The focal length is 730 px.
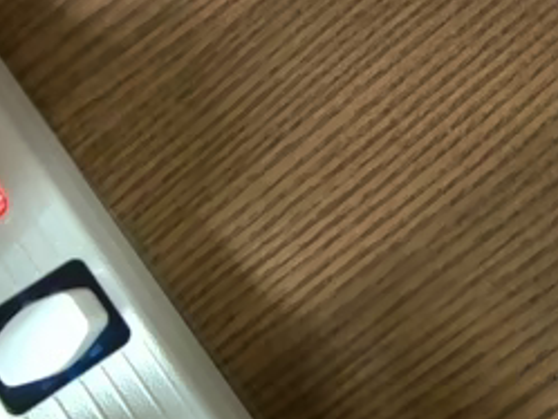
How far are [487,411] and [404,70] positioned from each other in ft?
0.193

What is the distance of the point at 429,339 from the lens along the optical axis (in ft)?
0.389

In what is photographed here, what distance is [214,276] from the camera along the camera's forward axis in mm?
128

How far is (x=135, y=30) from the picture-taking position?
0.137m

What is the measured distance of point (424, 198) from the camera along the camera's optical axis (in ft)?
0.399

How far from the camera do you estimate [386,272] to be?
12.1cm

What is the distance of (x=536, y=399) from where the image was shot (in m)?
0.114

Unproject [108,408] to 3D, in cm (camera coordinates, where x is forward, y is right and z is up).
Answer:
(10.8, -2.5, -3.0)

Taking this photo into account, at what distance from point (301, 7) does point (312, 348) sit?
5.9cm

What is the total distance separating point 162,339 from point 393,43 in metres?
0.063

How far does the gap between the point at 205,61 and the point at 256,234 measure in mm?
32

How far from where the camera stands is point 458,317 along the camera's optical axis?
0.118 metres

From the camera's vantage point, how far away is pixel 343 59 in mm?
129

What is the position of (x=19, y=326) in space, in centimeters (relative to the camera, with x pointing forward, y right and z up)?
(11.1, -3.9, -1.8)

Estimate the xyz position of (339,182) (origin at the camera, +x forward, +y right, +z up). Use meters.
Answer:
(0.126, 0.011, 0.004)

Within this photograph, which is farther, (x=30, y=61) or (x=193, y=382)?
(x=30, y=61)

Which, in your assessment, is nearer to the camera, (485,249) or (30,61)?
(485,249)

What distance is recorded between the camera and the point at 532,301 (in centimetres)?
11.6

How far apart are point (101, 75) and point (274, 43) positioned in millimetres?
32

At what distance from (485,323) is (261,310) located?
0.038 metres
